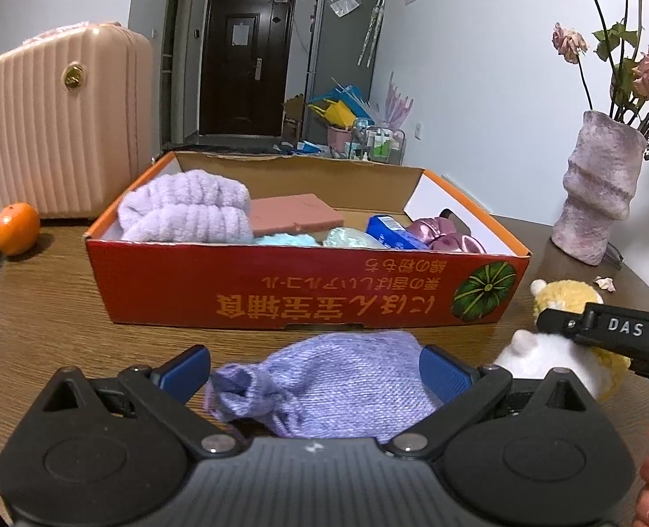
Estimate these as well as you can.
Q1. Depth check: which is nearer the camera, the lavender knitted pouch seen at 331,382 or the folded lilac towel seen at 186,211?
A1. The closer one is the lavender knitted pouch.

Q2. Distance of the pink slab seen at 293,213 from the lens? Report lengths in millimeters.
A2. Looks like 322 millimeters.

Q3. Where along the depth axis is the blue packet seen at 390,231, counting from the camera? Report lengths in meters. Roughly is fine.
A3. Roughly 0.26 meters.

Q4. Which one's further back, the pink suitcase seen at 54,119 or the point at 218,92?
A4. It would be the point at 218,92.

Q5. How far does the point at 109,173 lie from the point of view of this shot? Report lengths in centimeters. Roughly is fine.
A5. 30 centimeters, roughly.

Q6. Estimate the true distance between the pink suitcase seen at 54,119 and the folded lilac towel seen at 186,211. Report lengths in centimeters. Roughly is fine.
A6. 25 centimeters or so.

